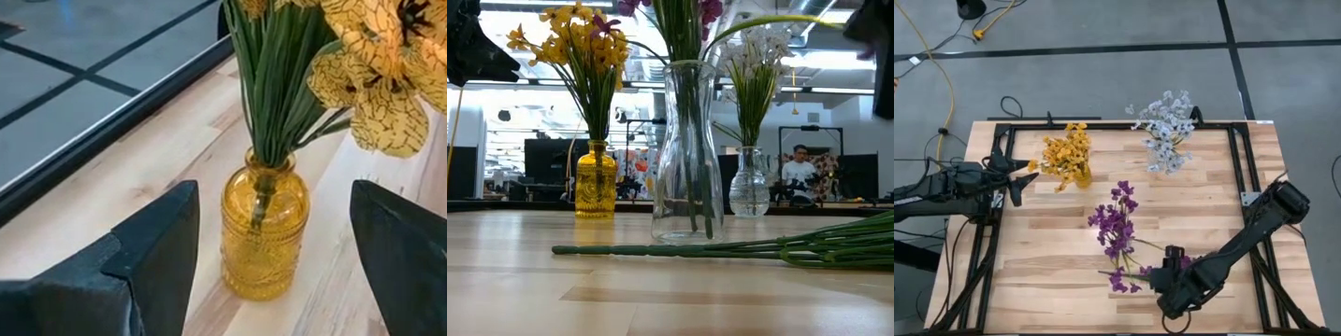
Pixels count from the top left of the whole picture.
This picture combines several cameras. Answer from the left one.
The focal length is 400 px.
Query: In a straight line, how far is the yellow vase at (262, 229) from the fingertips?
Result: 0.165 meters.
